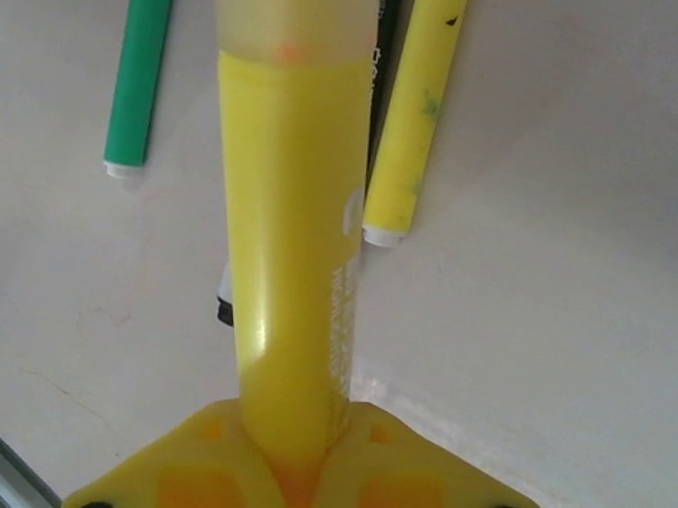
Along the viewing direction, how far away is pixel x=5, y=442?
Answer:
0.292 meters.
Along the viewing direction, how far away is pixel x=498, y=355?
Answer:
0.175 meters.
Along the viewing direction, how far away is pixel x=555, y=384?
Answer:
0.169 meters.
